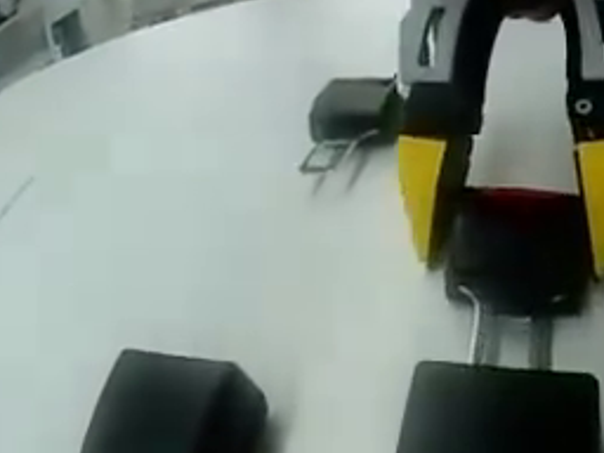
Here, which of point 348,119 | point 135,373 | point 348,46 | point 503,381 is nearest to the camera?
point 503,381

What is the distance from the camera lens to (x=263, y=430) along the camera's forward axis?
15.2 cm

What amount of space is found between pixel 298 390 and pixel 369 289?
0.05m

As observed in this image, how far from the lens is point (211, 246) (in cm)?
23.6

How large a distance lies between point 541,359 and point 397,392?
0.160 ft

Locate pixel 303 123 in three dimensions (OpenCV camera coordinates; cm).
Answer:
(-0.2, -6.5, 31.5)

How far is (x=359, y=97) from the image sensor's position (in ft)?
0.88

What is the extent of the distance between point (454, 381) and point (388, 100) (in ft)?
0.62

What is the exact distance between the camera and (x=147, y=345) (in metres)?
0.20

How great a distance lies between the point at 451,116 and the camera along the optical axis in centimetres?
17.9

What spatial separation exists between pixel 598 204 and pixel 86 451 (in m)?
0.18

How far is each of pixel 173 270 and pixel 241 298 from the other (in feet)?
0.16

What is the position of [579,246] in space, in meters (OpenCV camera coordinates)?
(0.094, 0.005, 0.153)

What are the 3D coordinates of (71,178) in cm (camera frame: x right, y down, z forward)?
(-18.1, -4.4, 35.9)

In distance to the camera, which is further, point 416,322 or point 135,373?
point 416,322

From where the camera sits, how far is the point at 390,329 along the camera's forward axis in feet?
0.56

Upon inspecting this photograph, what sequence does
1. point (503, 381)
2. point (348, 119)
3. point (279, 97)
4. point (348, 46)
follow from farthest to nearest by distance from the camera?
1. point (348, 46)
2. point (279, 97)
3. point (348, 119)
4. point (503, 381)

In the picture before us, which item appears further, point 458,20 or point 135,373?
point 458,20

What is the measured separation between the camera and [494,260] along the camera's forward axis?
0.16m

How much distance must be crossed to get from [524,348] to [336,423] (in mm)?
67

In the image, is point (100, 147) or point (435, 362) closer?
point (435, 362)

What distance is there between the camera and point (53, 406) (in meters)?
0.19

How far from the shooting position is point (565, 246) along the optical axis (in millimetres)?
153
